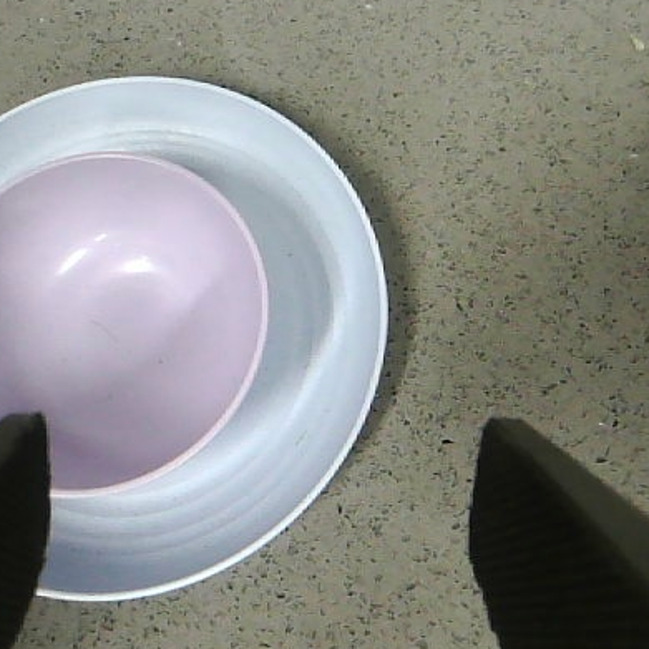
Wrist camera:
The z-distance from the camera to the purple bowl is thirty-five centimetres.
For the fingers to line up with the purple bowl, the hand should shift seven centimetres to the left.
